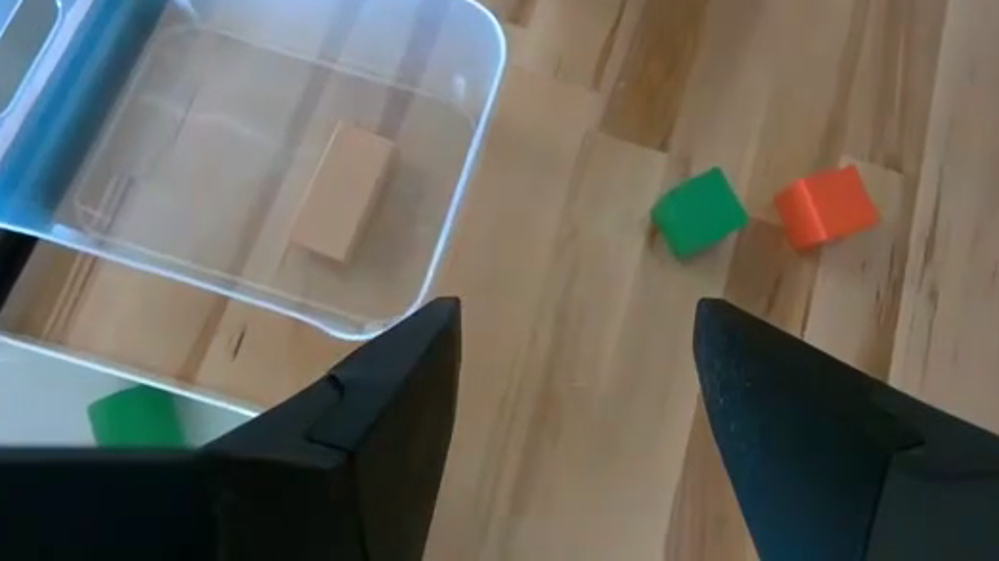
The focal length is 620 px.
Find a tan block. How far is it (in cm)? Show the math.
Position in the image: (341, 192)
Edge pixels: (316, 253), (369, 130)
Size in the image = √((369 - 316)² + (253 - 130)²) = 134 px
Real size ≈ 6.3 cm
Depth = focal length · real size / size in the image = 620 · 6.3 / 134 = 29.1 cm
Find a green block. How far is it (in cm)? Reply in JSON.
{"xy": [134, 418], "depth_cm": 24.6}
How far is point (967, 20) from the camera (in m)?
0.356
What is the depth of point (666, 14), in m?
0.344
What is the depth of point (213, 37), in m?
0.322
